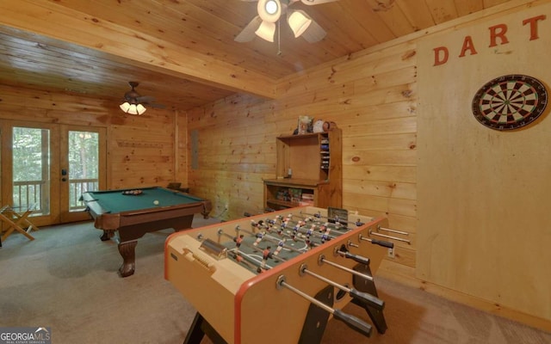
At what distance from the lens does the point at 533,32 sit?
1.66m

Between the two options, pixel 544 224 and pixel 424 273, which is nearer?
pixel 544 224

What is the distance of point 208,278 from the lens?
2.93 feet

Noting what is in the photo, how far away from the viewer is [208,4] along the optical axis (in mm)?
1797

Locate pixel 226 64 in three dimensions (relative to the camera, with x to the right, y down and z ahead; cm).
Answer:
(-62, -139, 288)

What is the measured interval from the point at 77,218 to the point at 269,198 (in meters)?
4.07

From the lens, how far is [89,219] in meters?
4.50

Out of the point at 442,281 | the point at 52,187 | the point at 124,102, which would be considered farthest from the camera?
the point at 52,187

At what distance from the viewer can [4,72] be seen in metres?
3.22

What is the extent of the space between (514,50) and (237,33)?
7.61 ft

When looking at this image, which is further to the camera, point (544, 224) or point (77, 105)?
point (77, 105)

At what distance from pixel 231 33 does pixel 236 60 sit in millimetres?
603

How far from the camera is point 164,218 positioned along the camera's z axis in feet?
8.21

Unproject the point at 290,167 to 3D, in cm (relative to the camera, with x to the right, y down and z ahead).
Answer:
(22, -7, 324)

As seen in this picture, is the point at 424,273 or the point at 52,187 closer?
the point at 424,273

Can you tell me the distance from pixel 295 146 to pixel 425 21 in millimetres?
1875

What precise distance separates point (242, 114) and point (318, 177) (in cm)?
210

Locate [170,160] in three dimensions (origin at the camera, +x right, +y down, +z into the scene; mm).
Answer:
(-2595, -288, 5566)

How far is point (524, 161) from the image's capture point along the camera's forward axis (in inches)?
67.3

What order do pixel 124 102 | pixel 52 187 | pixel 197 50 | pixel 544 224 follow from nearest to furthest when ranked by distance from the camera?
1. pixel 544 224
2. pixel 197 50
3. pixel 124 102
4. pixel 52 187

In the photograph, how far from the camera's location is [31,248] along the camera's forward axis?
304 cm

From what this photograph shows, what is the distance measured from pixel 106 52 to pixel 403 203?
10.3 ft

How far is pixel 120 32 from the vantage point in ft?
6.81
